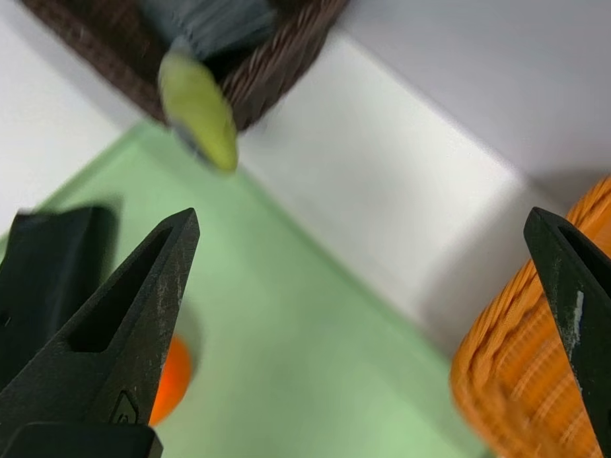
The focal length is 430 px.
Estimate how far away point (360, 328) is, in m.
0.328
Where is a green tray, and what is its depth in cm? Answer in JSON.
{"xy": [318, 391], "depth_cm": 31.5}
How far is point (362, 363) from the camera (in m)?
0.321
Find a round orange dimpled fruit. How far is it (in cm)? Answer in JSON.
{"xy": [177, 370], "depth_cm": 26.8}
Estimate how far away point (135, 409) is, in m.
0.078
